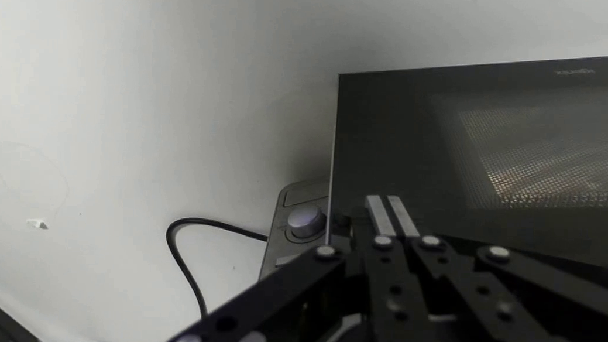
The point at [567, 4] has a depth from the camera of 31.1 cm.
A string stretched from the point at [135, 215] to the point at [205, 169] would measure 12.0 cm.
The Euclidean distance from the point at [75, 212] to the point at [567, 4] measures 54.3 cm.
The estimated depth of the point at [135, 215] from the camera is 47.9 cm.
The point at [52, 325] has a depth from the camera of 63.0 cm.
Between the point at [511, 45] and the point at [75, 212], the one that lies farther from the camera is the point at [75, 212].
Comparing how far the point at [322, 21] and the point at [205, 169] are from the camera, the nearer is the point at [322, 21].
